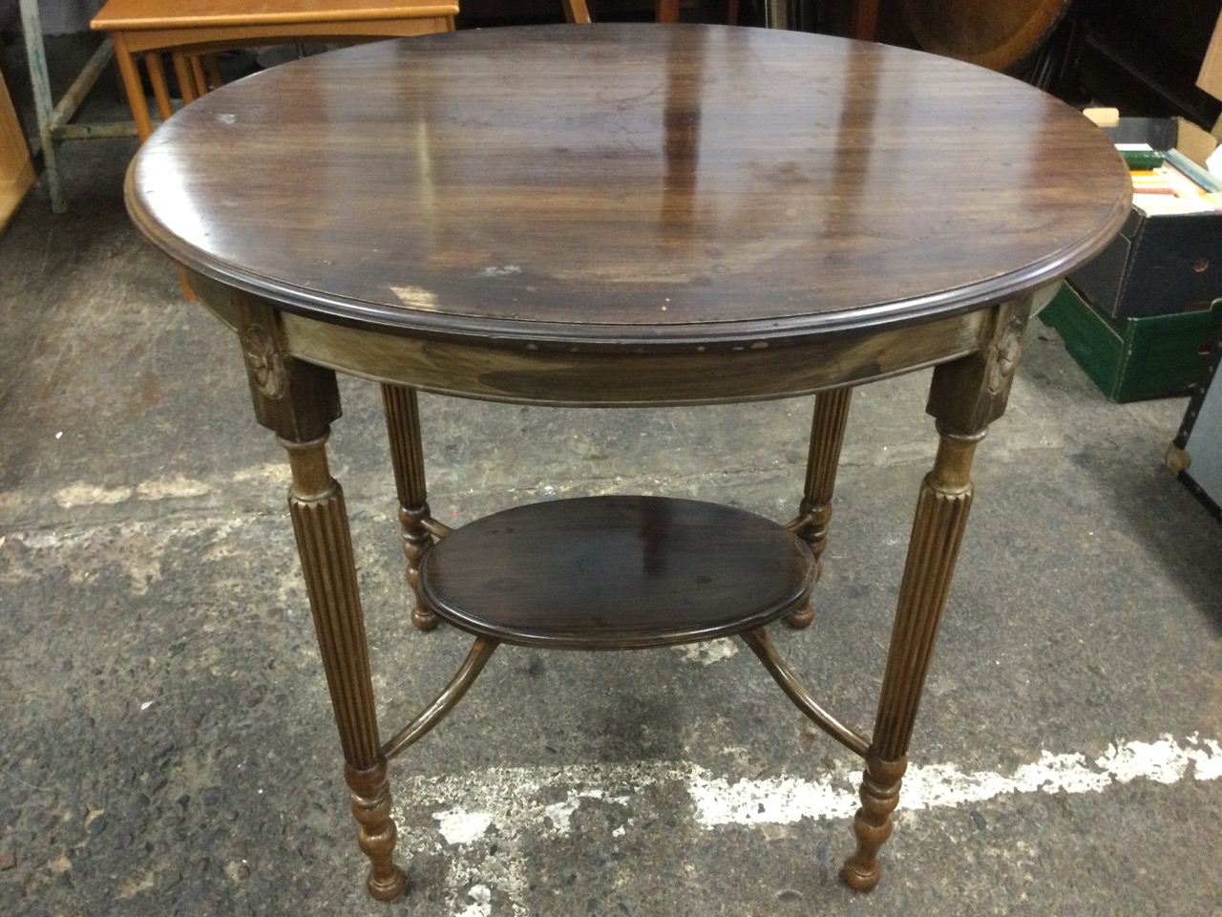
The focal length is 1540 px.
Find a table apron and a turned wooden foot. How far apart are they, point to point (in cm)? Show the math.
Table apron: at (619, 371), depth ≈ 124.4 cm
Turned wooden foot: at (375, 830), depth ≈ 163.2 cm
Offset in the image plane ≈ 53.1 cm
Depth offset = 163.2 - 124.4 = 38.8 cm
Total distance = √(offset in the image plane² + depth offset²) = √(53.1² + 38.8²) = 65.8 cm
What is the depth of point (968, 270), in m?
1.260
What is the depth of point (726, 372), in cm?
124.5
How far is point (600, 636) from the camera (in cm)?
163.4
